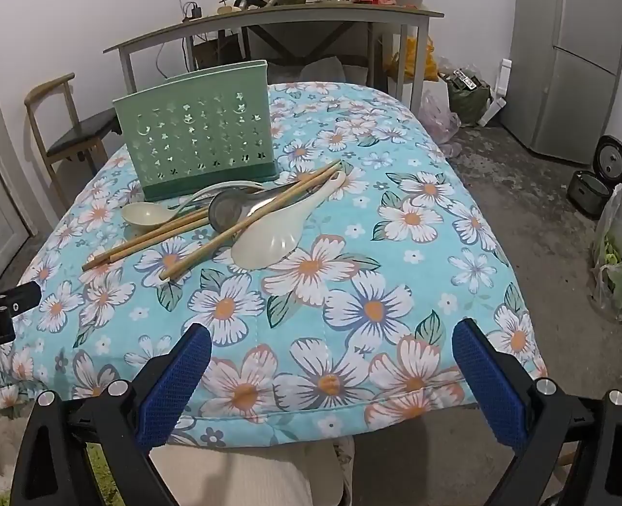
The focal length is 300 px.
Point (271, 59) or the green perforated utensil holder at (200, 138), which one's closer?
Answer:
The green perforated utensil holder at (200, 138)
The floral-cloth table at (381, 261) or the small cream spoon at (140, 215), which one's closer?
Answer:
The floral-cloth table
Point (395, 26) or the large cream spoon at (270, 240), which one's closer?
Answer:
The large cream spoon at (270, 240)
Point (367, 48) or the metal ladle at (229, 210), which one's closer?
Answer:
The metal ladle at (229, 210)
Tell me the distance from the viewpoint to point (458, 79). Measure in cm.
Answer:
149.4 cm
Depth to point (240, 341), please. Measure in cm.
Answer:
20.5 cm
